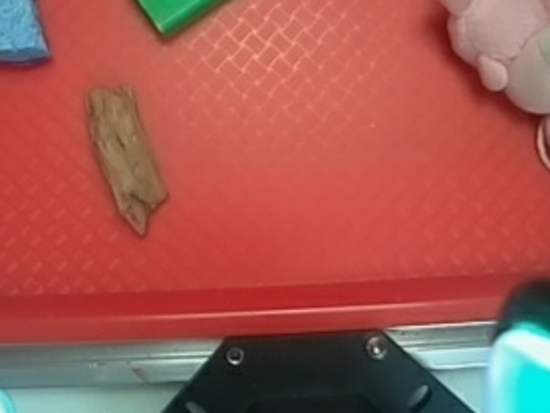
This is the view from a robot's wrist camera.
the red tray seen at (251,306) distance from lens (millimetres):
288
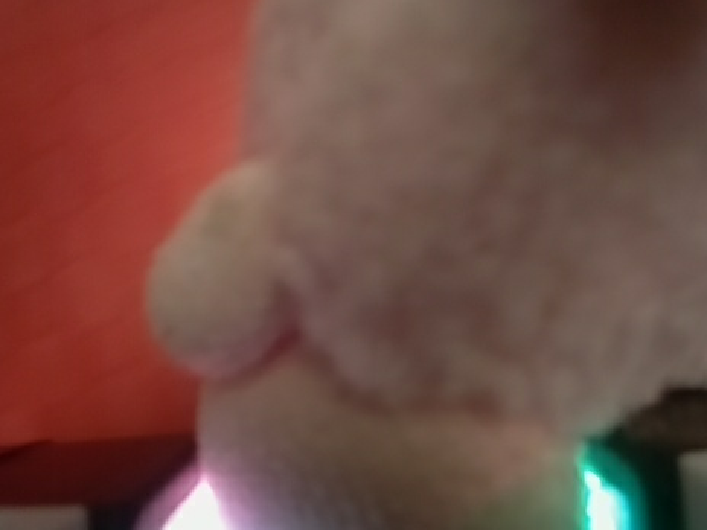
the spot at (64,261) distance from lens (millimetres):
78
